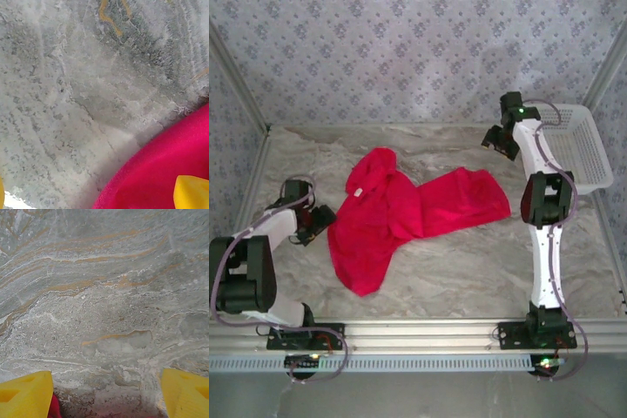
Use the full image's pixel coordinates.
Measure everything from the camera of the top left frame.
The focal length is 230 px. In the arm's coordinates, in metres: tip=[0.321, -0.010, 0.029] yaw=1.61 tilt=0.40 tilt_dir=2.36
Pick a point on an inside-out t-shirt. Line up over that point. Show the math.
Inside-out t-shirt: at (169, 161)
Spot straight below the gripper: (78, 171)
Error right in the image ~ 0.045 m
Error up in the image ~ 0.002 m
Image right, in the arm's axes = (cos(yaw), sin(yaw)) = (cos(1.61), sin(1.61)) = (-0.039, 0.999)
Image up, in the arm's axes = (-sin(yaw), cos(yaw)) = (-0.999, -0.039)
Move = error right * image right + error up * image up = 0.045 * (-0.039, 0.999) + 0.002 * (-0.999, -0.039) = (-0.004, 0.045) m
Goal = tip + move = (0.321, -0.010) + (-0.004, 0.045) = (0.317, 0.035) m
Length of the move = sqrt((-0.004)**2 + 0.045**2) = 0.045 m
Lined up before moving (within 0.02 m)? 0.045 >= 0.02, so no
